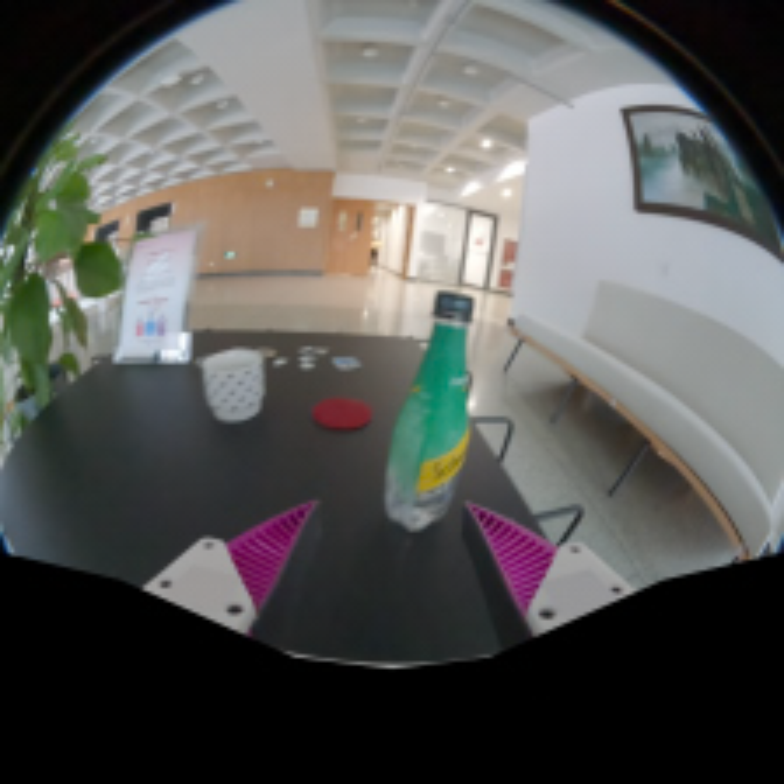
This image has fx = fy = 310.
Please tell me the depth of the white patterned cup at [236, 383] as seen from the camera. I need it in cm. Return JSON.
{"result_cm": 37.3}

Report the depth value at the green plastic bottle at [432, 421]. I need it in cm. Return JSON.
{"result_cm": 22.6}

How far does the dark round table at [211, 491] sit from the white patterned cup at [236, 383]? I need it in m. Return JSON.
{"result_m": 0.157}

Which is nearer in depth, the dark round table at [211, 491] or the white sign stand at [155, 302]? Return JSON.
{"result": "dark round table"}

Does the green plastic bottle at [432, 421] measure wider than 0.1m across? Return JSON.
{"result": false}

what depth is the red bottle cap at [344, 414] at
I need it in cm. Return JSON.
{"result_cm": 45.7}

